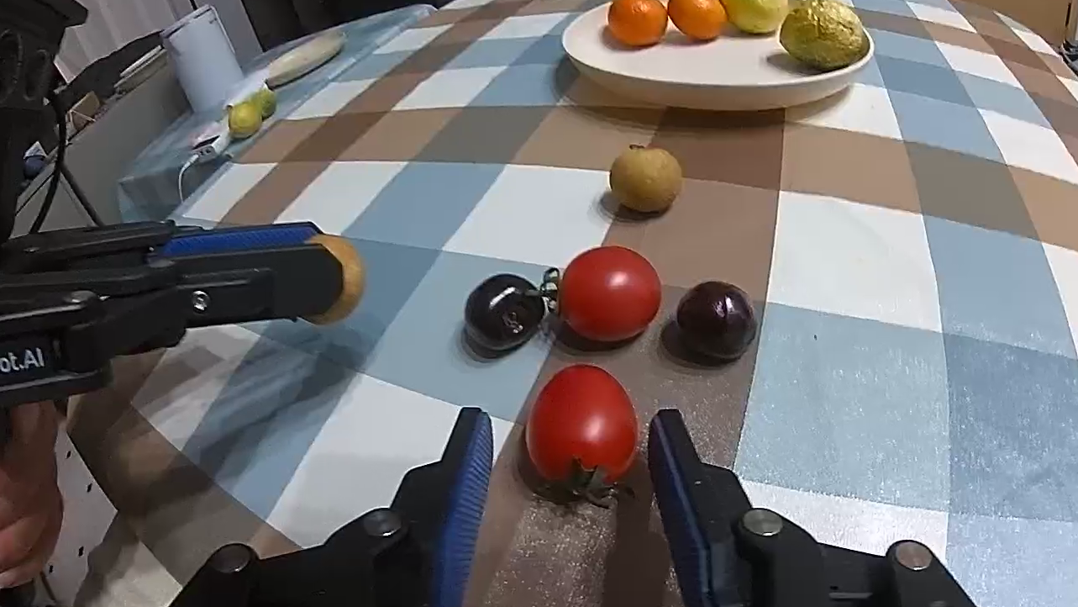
The plate at x=736, y=69 lands on which side, left or right, if the image is flipped side-to-side?
left
Trimming the image from the bottom edge upward, which of the tomato at x=610, y=292 or the yellowish fruit at x=643, y=179 stays visible longer?
the yellowish fruit
